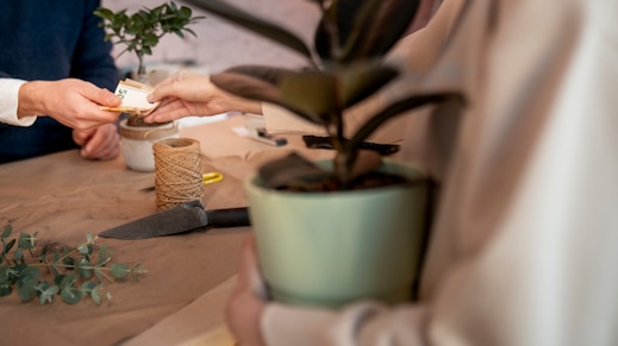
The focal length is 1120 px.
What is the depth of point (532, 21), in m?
1.09
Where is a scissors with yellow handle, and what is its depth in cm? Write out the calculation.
Position in the image: (204, 180)
Edge pixels: (139, 189), (223, 176)
Span in the image = √((223 − 139)² + (189 − 176)²) = 85 px
True span ≈ 14.2 cm
Distance = focal length × true span / span in the image = 1120 × 14.2 / 85 = 187.1 cm
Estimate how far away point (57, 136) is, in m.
2.38
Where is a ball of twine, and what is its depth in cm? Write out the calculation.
Position in the image: (178, 171)
Edge pixels: (174, 206), (179, 138)
Span in the image = √((179 − 174)² + (206 − 138)²) = 68 px
True span ≈ 10.5 cm
Distance = focal length × true span / span in the image = 1120 × 10.5 / 68 = 172.9 cm
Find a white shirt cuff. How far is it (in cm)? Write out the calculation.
Position in the image: (8, 102)
Edge pixels: (0, 79), (18, 125)
Span in the image = √((18 − 0)² + (125 − 79)²) = 49 px
True span ≈ 8.9 cm
Distance = focal length × true span / span in the image = 1120 × 8.9 / 49 = 203.4 cm
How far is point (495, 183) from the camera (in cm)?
110.1
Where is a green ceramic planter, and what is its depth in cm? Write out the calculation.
Position in the image: (342, 240)
Edge pixels: (258, 247), (425, 233)
Span in the image = √((425 − 258)² + (247 − 233)²) = 168 px
True span ≈ 17.5 cm
Distance = focal length × true span / span in the image = 1120 × 17.5 / 168 = 116.7 cm
